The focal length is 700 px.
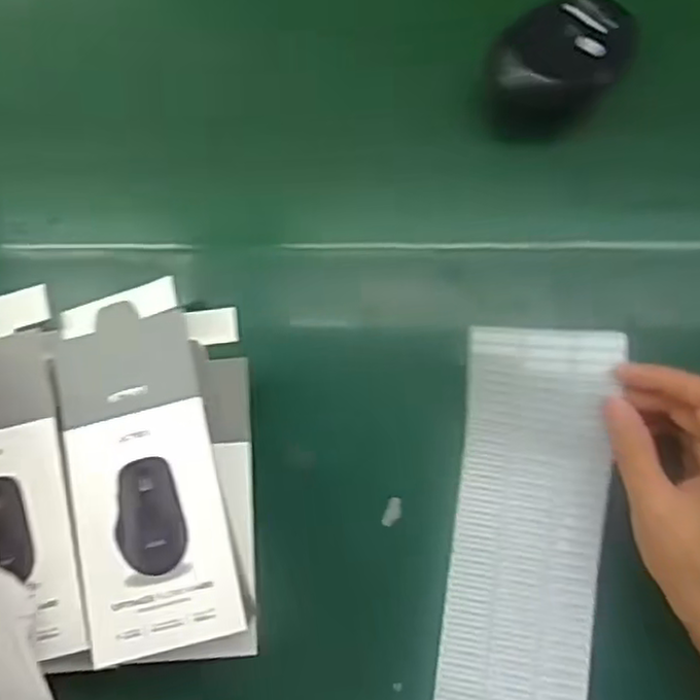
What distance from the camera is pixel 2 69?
0.773 meters

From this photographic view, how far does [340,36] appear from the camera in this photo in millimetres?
851

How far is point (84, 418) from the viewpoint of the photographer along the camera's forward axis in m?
0.340

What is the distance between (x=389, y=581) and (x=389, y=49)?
66.2cm

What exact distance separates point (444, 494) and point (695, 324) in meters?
0.191

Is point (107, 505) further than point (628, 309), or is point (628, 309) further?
point (628, 309)

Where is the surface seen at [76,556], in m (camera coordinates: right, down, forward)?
(-0.127, 0.096, 0.326)

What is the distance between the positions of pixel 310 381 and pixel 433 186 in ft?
1.679

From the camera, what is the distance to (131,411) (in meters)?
0.337

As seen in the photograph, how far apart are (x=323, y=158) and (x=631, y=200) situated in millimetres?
382

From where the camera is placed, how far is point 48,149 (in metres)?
0.828

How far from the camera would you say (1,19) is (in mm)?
756

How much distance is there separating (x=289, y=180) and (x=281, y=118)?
7.6 cm

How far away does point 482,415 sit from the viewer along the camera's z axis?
0.394m

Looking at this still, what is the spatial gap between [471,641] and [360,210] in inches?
24.48

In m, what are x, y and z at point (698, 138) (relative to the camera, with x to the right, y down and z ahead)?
(0.319, -0.194, 0.642)

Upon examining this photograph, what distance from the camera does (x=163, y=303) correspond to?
1.247 feet

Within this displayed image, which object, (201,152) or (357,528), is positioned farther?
(201,152)

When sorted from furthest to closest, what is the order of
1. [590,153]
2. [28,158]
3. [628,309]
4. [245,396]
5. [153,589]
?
[28,158] > [590,153] > [628,309] > [245,396] > [153,589]

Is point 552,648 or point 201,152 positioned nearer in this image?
point 552,648

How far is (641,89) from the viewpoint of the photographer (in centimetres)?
68.8

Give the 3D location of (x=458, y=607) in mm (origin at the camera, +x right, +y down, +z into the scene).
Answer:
(61, 146, 396)

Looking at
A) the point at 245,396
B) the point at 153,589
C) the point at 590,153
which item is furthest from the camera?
the point at 590,153
